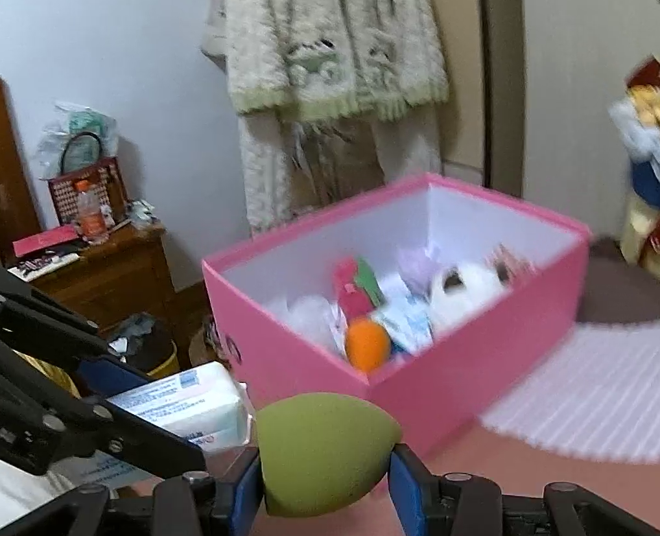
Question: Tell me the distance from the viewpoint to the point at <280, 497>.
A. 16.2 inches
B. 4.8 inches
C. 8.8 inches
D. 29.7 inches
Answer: B.

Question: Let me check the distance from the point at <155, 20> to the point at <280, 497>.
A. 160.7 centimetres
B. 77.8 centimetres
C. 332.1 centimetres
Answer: A.

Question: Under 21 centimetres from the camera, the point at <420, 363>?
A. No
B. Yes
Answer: A.

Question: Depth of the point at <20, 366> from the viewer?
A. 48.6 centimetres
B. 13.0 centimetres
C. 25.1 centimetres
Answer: B.

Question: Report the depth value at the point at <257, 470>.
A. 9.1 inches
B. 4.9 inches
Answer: B.

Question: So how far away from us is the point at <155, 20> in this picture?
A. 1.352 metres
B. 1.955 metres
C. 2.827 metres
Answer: A.

